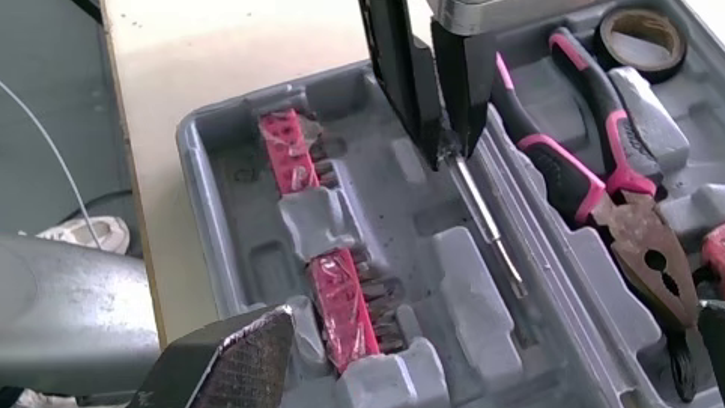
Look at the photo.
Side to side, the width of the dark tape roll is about 0.043 m.
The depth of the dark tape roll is 0.288 m.
